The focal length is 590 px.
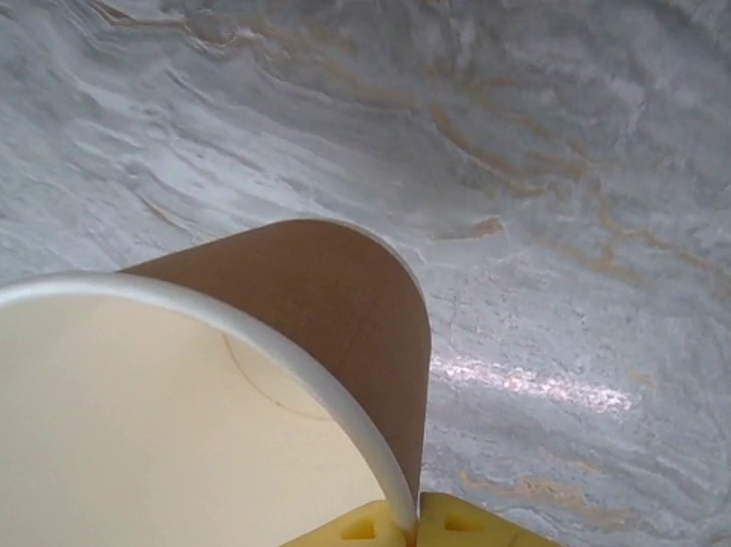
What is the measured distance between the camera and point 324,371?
0.07m

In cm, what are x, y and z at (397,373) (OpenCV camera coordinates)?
(0.6, 1.7, 9.9)

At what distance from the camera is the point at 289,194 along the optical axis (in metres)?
0.25

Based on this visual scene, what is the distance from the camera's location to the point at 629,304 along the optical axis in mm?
222

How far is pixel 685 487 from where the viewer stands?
23.4cm

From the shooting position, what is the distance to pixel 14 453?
11.0 centimetres

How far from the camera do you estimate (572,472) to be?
0.809ft

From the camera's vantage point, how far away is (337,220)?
0.804 ft

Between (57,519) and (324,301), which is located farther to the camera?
(57,519)

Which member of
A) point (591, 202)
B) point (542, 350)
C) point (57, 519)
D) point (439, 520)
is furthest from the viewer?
point (542, 350)

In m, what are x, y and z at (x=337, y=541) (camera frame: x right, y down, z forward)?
(-0.004, 0.035, 0.074)

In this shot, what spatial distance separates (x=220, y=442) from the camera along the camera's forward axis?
0.14m

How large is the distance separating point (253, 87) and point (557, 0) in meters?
0.12

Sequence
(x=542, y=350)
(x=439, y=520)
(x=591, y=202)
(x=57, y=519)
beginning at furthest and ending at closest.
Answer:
(x=542, y=350)
(x=591, y=202)
(x=57, y=519)
(x=439, y=520)

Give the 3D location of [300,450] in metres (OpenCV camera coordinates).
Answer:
(-0.017, 0.045, 0.150)

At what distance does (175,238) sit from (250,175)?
48 millimetres

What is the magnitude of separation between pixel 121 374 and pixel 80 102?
180 mm

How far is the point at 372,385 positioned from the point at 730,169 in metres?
0.18

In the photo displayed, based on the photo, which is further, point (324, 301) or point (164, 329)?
point (164, 329)

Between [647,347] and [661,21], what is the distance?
118 millimetres

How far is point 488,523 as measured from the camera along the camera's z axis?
0.256 ft

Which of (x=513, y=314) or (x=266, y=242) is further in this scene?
(x=513, y=314)

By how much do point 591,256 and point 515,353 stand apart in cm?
5.1
